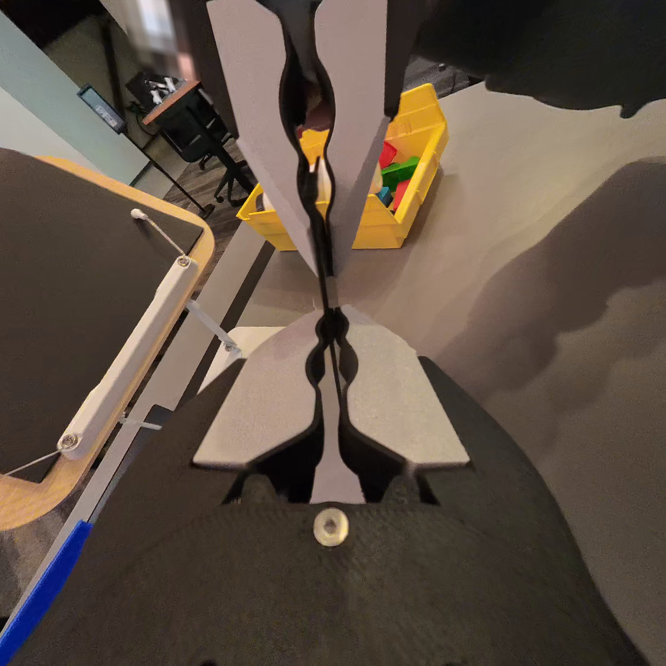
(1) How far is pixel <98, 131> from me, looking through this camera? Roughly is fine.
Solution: 483 cm
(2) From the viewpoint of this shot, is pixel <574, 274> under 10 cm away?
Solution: No
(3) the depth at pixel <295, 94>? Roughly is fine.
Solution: 12 cm
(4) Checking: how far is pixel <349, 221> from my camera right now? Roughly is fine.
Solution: 12 cm
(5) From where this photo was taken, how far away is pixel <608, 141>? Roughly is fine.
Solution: 32 cm
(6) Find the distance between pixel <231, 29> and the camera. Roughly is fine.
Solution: 10 cm
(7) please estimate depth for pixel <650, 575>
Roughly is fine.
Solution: 17 cm
